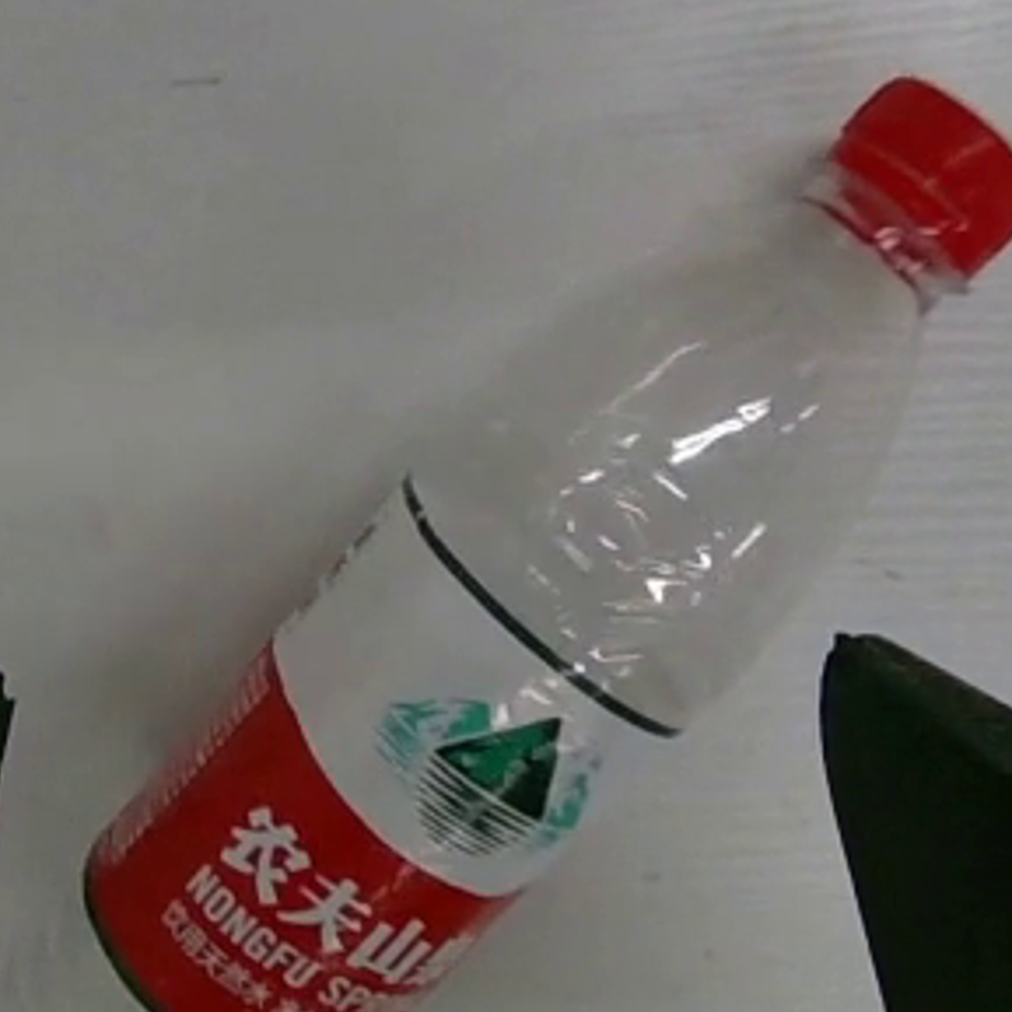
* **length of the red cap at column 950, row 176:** 3 cm
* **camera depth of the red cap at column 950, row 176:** 20 cm
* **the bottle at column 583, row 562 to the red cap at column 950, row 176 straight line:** 8 cm
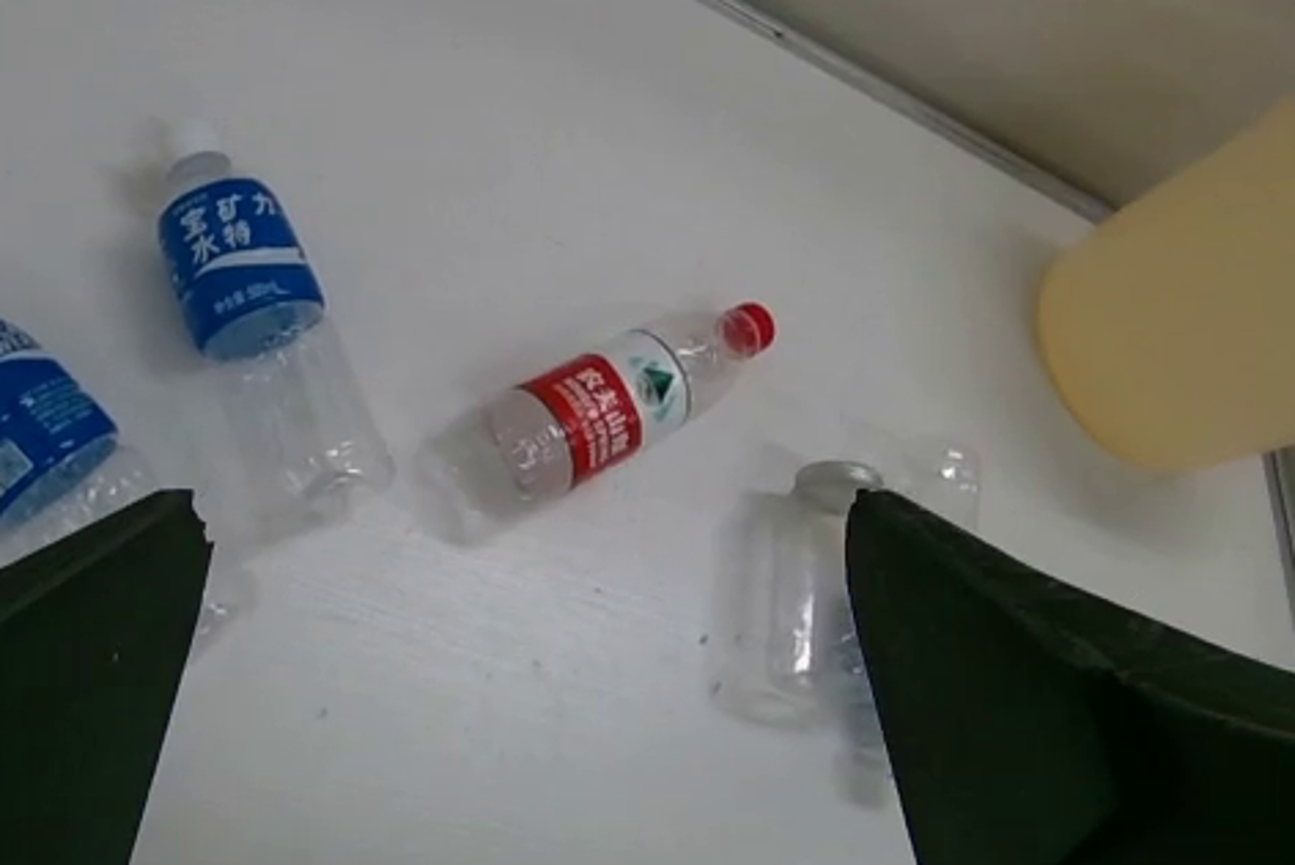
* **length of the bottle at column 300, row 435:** 21 cm
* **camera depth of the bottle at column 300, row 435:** 54 cm
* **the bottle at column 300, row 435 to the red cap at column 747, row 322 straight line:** 28 cm
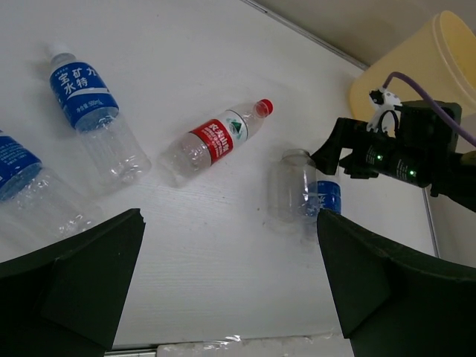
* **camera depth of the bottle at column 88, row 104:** 36 cm
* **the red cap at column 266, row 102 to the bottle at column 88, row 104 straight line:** 31 cm
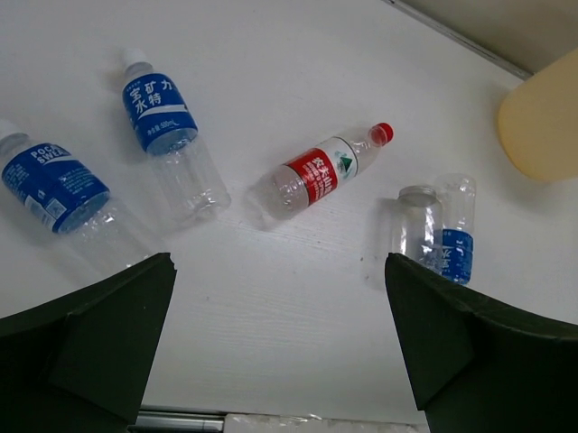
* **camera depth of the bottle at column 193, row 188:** 42 cm
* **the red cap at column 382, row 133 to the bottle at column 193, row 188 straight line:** 28 cm
